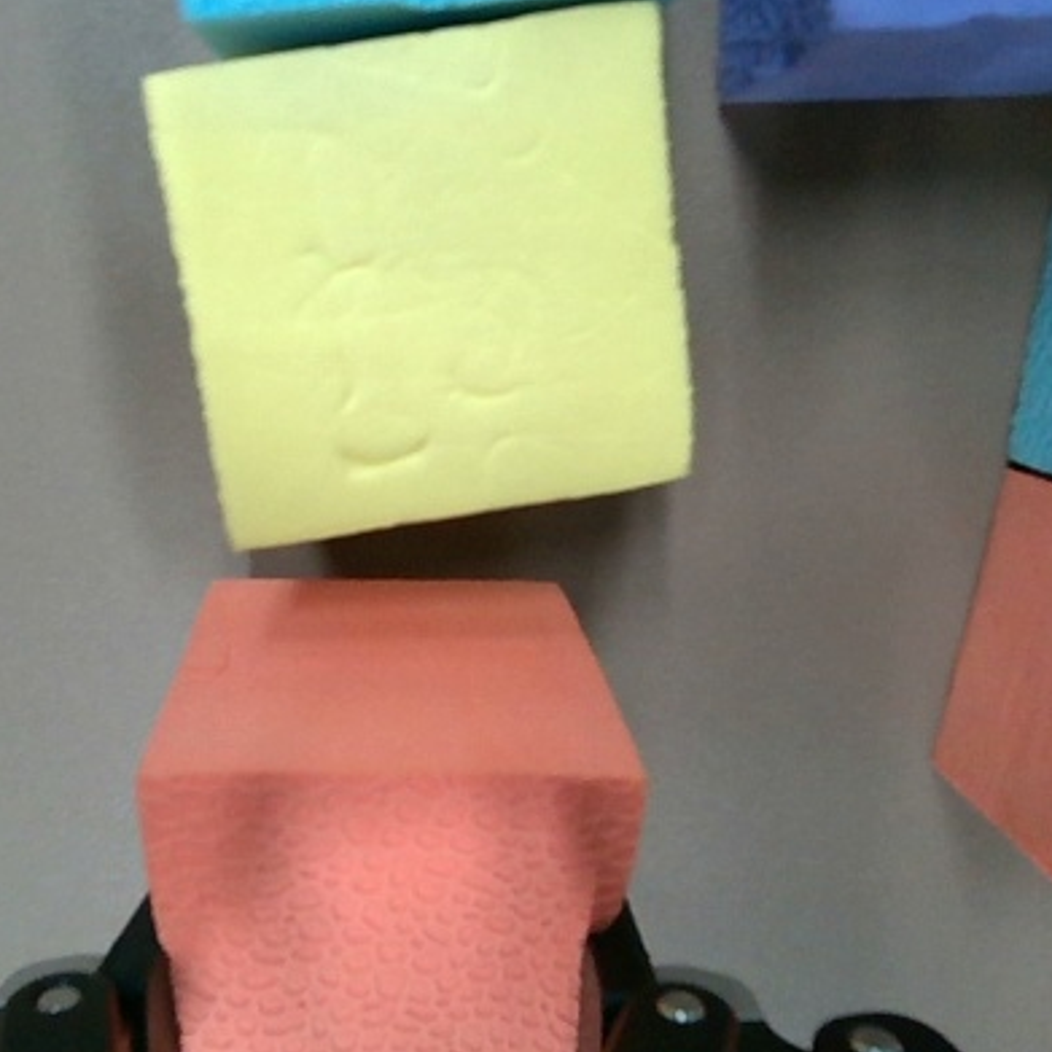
teleop here, will the yellow block at pixel (423,221) fit between the pads at 100 mm open? -> Yes.
The yellow block at pixel (423,221) — depth? -> 128 mm.
Along the viewing direction, how far away is the orange block at pixel (391,781)? -> 120 mm.
What is the distance between the orange block at pixel (391,781) and the yellow block at pixel (423,221), measured point to point? -> 67 mm.
